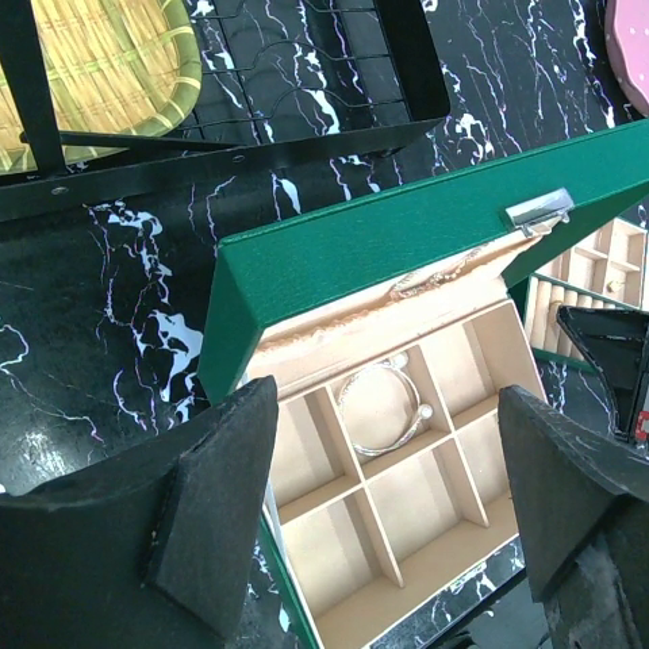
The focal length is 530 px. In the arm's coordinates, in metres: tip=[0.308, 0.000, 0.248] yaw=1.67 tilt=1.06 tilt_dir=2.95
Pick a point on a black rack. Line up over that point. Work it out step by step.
Black rack: pixel (311, 80)
Where the gripper would land: (233, 394)
Error right in the image ≈ 0.043 m
Error up in the image ≈ 0.239 m
Image right, in the arm's axes = (cos(yaw), sin(yaw)) = (cos(1.67), sin(1.67)) = (-0.099, 0.995)
Image up, in the arm's axes = (-sin(yaw), cos(yaw)) = (-0.995, -0.099)
Move = error right · image right + error up · image up = 0.043 · (-0.099, 0.995) + 0.239 · (-0.995, -0.099) = (-0.242, 0.019) m
Goal = tip + move = (0.308, 0.000) + (-0.242, 0.019) = (0.066, 0.019) m
Length of the move = √((-0.242)² + 0.019²) = 0.243 m
Lined up before moving (within 0.02 m)? 0.243 ≥ 0.02, so no
